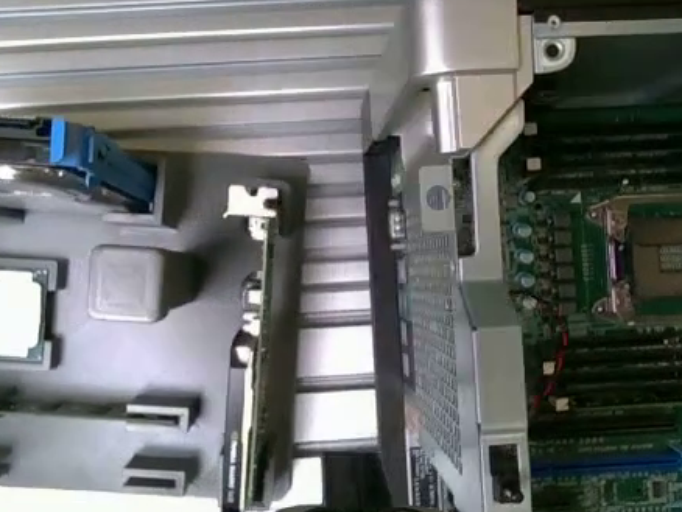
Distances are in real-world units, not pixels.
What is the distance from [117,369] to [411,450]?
181mm

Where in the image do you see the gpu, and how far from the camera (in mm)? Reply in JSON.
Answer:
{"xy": [259, 344], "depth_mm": 288}

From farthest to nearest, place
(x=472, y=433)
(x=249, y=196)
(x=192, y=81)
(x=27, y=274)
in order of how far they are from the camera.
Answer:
(x=192, y=81)
(x=27, y=274)
(x=249, y=196)
(x=472, y=433)

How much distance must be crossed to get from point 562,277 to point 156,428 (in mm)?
247

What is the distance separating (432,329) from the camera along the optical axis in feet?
0.909

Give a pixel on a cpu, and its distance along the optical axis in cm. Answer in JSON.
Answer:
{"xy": [10, 315], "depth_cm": 34.6}

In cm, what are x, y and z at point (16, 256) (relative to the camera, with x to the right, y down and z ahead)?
(-19.7, 0.0, 35.9)

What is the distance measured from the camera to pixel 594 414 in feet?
1.200

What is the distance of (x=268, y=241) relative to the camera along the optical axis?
0.932 ft

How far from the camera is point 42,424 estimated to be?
355mm

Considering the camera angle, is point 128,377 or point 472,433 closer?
point 472,433

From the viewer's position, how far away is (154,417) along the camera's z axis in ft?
1.123

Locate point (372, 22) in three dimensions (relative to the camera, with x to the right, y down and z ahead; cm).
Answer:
(2.0, -14.7, 38.3)

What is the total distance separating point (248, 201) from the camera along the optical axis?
242 mm

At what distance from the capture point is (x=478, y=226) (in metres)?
0.226

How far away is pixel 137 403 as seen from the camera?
34.5 centimetres

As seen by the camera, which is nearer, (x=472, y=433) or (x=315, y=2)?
(x=472, y=433)

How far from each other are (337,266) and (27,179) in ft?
0.640

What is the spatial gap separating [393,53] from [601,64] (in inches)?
3.69
